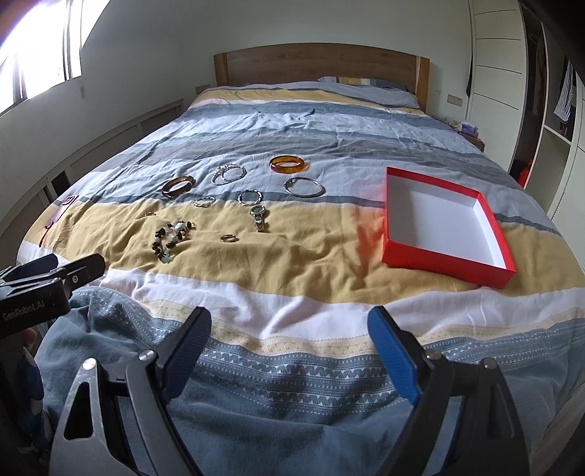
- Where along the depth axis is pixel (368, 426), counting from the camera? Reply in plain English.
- The photo places pixel (368, 426) at a depth of 130 millimeters.
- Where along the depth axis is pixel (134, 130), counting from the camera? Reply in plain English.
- The photo places pixel (134, 130) at a depth of 1299 millimeters.
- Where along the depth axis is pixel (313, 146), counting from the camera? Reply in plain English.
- The photo places pixel (313, 146) at a depth of 544 millimeters.
